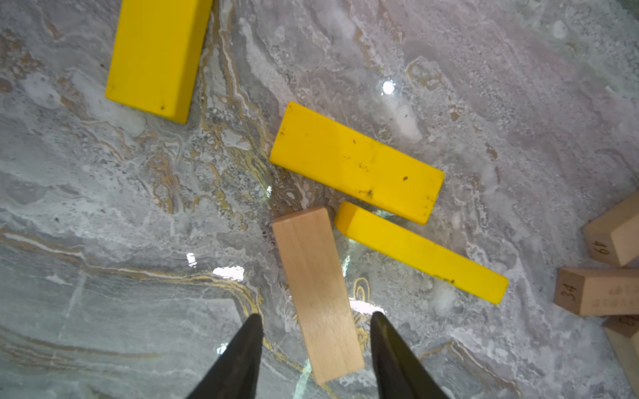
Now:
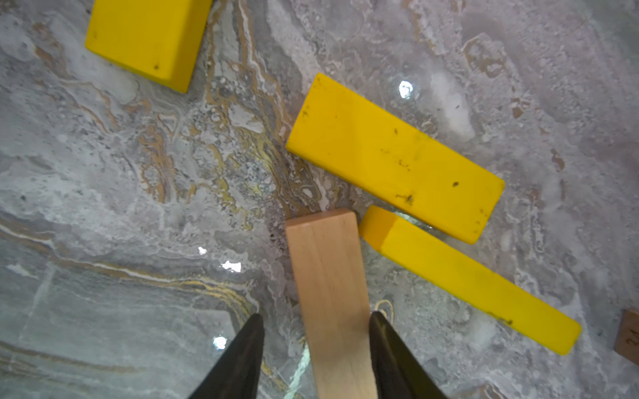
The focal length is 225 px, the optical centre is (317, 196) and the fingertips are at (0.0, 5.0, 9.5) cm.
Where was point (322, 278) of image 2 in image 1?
[306, 262]
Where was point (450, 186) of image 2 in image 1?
[401, 180]
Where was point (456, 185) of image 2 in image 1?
[405, 179]
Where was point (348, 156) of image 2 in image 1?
[319, 164]
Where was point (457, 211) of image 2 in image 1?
[408, 200]
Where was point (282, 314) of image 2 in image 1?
[277, 297]
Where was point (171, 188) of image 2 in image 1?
[178, 201]
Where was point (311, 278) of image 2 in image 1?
[297, 262]
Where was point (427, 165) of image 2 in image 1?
[381, 165]
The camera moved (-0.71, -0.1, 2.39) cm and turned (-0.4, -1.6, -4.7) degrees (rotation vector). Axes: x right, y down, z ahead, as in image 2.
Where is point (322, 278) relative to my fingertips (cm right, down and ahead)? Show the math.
In image 1: (306, 262)
Lens distortion: small
Without the rotation = (306, 262) rotated by (0.4, 1.6, 4.7) degrees = (307, 259)
Parallax in y = 259 - 278 = -19 px
Pixels from centre = 259 - 196 = 63 px
Depth = (focal length × move down - pixels from centre × move ahead) / parallax = (225 × (-0.1) - 63 × 2.39) / (-19) = (-22.5 - 150.57) / (-19) = -173.07 / (-19) = 9.1 cm
Right of the camera = (x - centre x) × depth / focal length = (322 - 317) × 9.1 / 225 = 0.2 cm
Down from the camera = (y - centre y) × depth / focal length = (278 - 196) × 9.1 / 225 = 3.3 cm
From the fingertips = (right, down, depth) - fingertips = (0.2, 3.3, 9.1) - (0.0, 5.0, 9.5) = (0.2, -1.7, -0.4) cm
Between the fingers? no
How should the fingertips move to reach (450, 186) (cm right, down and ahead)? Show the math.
In image 1: (401, 180)
Lens distortion: small
Without the rotation = (401, 180) rotated by (0.4, 1.6, 4.7) degrees = (409, 186)
Parallax in x = 409 - 450 = -41 px
Pixels from centre = 409 - 317 = 92 px
Depth = (focal length × move right - pixels from centre × move ahead) / parallax = (225 × (-0.71) - 92 × 2.39) / (-41) = (-159.75 - 219.88) / (-41) = -379.63 / (-41) = 9.3 cm
Right of the camera = (x - centre x) × depth / focal length = (450 - 317) × 9.3 / 225 = 5.5 cm
Down from the camera = (y - centre y) × depth / focal length = (186 - 196) × 9.3 / 225 = -0.4 cm
From the fingertips = (right, down, depth) - fingertips = (5.5, -0.4, 9.3) - (0.0, 5.0, 9.5) = (5.5, -5.4, -0.2) cm
Between the fingers? no
